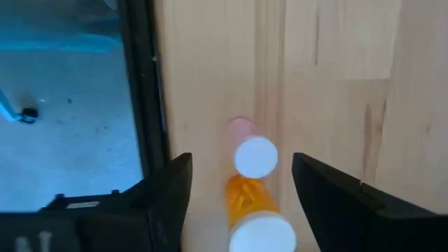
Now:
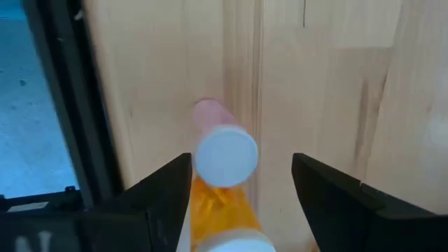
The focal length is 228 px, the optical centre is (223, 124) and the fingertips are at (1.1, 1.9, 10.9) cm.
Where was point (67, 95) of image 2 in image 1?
[142, 113]
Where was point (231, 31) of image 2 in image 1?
[260, 67]
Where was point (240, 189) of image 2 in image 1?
[263, 181]
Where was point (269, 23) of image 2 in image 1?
[290, 60]
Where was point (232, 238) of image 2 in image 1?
[258, 215]
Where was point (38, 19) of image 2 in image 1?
[130, 61]
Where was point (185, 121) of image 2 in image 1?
[223, 134]
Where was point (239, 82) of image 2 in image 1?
[265, 104]
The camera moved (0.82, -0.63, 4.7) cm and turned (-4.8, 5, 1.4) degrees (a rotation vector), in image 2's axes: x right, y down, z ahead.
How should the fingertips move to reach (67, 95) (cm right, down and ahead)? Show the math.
Match in image 1: (142, 113)
Lens distortion: small
Without the rotation = (142, 113) rotated by (4.8, -5, -1.4) degrees = (118, 95)
Shift in x = 118 - 67 = 51 px
Pixels from centre = 118 - 223 = -105 px
Depth = (focal length * move right - pixels from centre * move ahead) / shift = (228 * 0.82 - (-105) * 4.7) / 51 = (186.96 - (-493.5)) / 51 = 680.46 / 51 = 13.3 cm
Right of the camera ~ -9.2 cm
Down from the camera ~ -1.8 cm
From the fingertips = (right, down, depth) - fingertips = (-9.2, -1.8, 13.3) - (1.1, 1.9, 10.9) = (-10.3, -3.7, 2.4) cm
Between the fingers? no
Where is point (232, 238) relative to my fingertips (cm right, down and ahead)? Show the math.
Match in image 1: (258, 215)
Lens distortion: small
Without the rotation = (258, 215) rotated by (4.8, -5, -1.4) degrees = (239, 192)
Shift in y = 192 - 238 = -46 px
Pixels from centre = 192 - 124 = 68 px
Depth = (focal length * move down - pixels from centre * move ahead) / shift = (228 * (-0.63) - 68 * 4.7) / (-46) = (-143.64 - 319.6) / (-46) = -463.24 / (-46) = 10.1 cm
Right of the camera = (x - centre x) * depth / focal length = (232 - 223) * 10.1 / 228 = 0.4 cm
Down from the camera = (y - centre y) * depth / focal length = (238 - 124) * 10.1 / 228 = 5.0 cm
From the fingertips = (right, down, depth) - fingertips = (0.4, 5.0, 10.1) - (1.1, 1.9, 10.9) = (-0.7, 3.1, -0.8) cm
Between the fingers? no
